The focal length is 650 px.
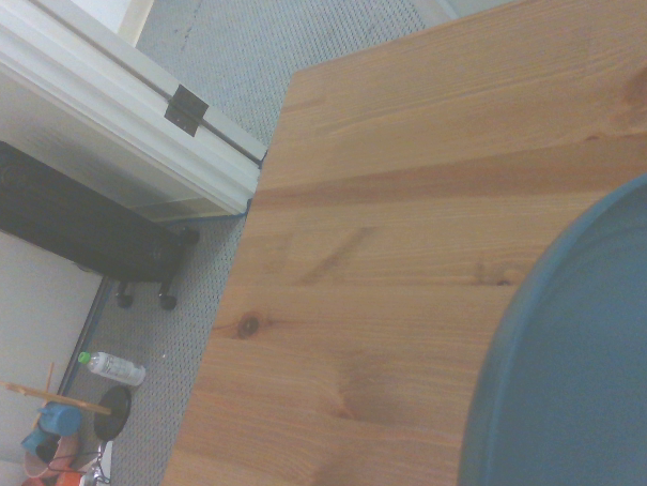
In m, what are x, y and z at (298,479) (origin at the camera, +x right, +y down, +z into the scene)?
(-0.016, 0.154, 0.421)

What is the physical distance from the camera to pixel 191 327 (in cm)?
173.2

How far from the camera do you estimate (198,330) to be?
5.599 feet

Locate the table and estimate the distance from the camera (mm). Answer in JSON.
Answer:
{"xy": [416, 197], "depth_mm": 464}

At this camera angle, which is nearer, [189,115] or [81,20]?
[81,20]

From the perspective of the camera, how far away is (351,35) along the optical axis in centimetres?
191.4

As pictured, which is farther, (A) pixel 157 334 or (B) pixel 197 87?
(B) pixel 197 87

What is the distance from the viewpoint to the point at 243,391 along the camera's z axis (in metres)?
0.490

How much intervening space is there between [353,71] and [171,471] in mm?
368

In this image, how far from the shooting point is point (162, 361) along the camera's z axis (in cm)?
175.1

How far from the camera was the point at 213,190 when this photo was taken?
1.764 metres

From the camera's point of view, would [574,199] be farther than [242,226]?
No

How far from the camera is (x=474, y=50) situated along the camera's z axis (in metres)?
0.492

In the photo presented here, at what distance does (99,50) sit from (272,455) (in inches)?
51.99

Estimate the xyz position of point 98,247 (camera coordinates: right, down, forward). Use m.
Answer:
(-0.578, 0.013, 1.678)

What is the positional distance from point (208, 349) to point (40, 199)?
1195 millimetres

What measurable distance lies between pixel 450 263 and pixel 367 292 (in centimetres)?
6.6

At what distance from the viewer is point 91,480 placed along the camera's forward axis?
5.575ft
